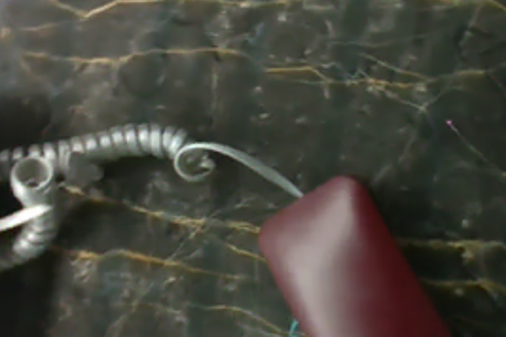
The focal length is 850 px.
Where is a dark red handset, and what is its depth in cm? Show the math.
Pixel: (359, 301)
Endpoints: (296, 319), (403, 259)
Apparent span = sqrt((403 - 296)**2 + (319 - 259)**2) = 123 px
Actual span ~ 4.6 cm
Distance from the camera = focal length * actual span / apparent span = 850 * 4.6 / 123 = 31.8 cm
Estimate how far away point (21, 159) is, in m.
0.314
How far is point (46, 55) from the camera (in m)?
0.354
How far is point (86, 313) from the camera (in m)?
0.353
